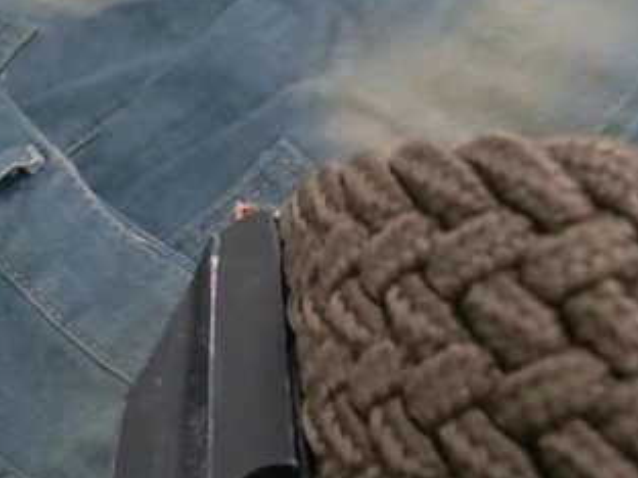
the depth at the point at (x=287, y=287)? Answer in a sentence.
The distance between the lens and the point at (x=287, y=287) is 7.7 cm.
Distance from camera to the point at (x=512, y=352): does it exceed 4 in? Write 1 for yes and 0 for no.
0
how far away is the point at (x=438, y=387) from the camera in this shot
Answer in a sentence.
From the lens, the point at (x=438, y=387) is about 6.2 cm away.
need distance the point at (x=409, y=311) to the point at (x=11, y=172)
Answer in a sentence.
The distance separating the point at (x=409, y=311) and the point at (x=11, y=172) is roughly 26.8 cm.
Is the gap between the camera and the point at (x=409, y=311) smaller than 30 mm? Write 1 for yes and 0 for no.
0
